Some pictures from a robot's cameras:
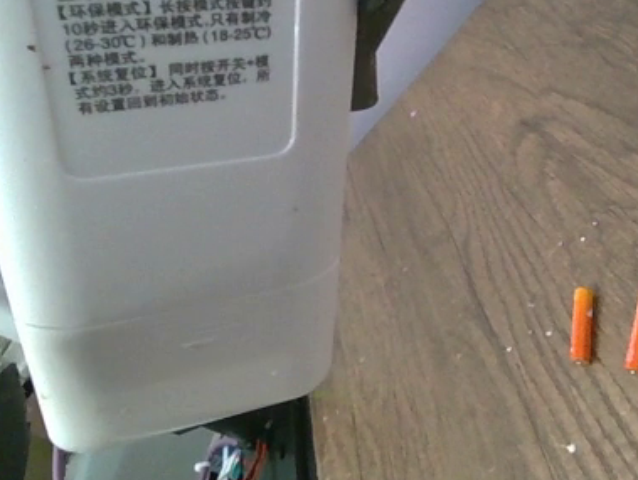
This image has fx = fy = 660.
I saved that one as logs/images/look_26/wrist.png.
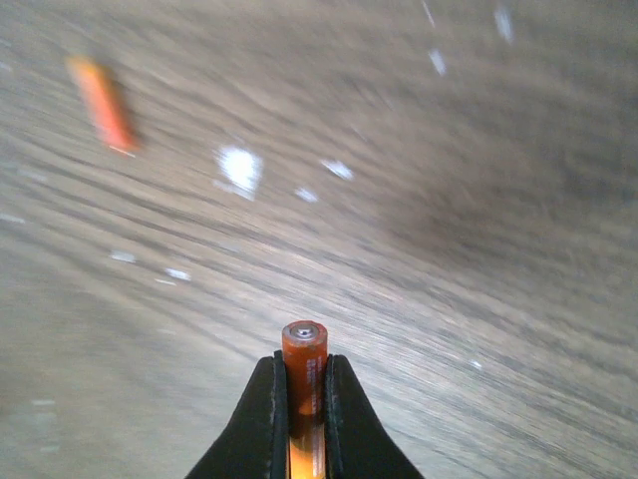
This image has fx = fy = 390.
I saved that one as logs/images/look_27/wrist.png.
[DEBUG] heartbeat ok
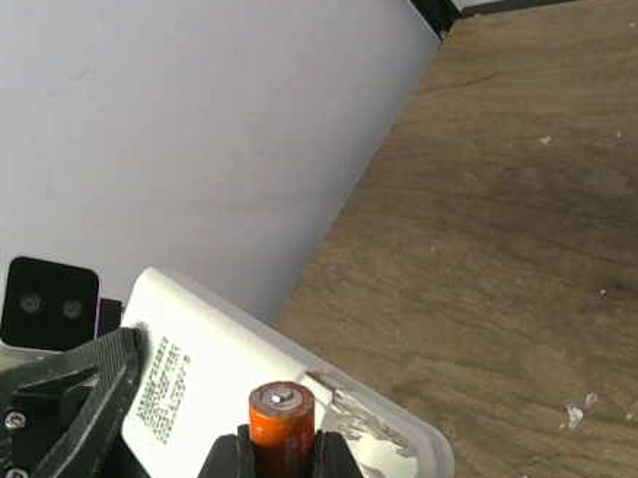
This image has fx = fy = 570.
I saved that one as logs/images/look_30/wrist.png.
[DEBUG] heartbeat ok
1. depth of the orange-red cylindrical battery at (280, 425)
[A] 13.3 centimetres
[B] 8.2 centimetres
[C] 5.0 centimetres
[B]
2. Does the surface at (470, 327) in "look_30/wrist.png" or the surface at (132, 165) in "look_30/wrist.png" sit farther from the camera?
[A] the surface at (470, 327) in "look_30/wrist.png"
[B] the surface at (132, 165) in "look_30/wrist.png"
[B]
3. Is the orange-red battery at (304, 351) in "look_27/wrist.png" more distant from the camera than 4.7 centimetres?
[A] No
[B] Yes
[B]
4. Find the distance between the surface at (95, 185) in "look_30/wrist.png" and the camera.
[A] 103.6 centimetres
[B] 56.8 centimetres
[B]
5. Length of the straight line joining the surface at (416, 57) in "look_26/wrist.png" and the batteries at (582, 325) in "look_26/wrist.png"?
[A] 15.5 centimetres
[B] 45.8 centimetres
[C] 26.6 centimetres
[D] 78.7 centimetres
[B]
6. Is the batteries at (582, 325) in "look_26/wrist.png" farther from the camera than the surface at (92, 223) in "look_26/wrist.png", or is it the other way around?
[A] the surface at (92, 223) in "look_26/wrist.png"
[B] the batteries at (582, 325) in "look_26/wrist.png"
[B]
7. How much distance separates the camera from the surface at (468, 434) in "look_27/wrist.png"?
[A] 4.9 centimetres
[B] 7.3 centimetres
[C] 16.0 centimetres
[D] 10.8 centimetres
[C]
